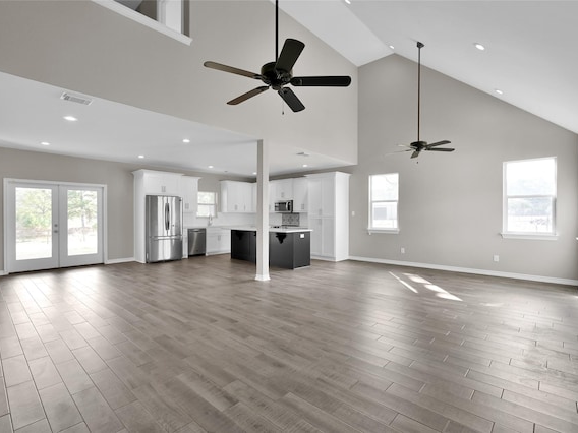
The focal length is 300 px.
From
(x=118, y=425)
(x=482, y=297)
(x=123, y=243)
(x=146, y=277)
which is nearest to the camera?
(x=118, y=425)

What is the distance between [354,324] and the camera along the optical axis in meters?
3.39

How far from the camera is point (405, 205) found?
731 cm

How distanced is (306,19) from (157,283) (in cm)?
604

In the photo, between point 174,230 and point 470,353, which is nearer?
point 470,353

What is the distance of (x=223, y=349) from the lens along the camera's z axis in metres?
2.72

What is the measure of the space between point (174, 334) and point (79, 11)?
373 cm

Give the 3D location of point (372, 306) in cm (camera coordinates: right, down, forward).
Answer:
(112, 121, 408)

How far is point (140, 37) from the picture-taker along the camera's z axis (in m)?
3.83

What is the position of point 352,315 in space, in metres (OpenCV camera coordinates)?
(0.77, 1.21, 3.70)

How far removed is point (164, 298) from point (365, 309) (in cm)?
286

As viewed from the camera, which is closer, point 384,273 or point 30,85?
point 30,85

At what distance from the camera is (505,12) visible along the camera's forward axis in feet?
9.22

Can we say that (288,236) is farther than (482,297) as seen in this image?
Yes

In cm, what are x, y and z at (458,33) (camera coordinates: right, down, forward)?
(213, -232, 386)

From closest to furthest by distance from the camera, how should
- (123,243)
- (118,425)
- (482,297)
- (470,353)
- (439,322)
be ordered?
1. (118,425)
2. (470,353)
3. (439,322)
4. (482,297)
5. (123,243)

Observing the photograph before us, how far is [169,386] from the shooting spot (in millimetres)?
2101

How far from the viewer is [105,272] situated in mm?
6282

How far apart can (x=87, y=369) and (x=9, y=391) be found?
1.49 feet

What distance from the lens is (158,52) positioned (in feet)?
13.2

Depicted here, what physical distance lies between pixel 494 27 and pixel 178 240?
25.2ft

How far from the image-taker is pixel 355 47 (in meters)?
7.24

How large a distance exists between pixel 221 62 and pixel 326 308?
13.2 ft
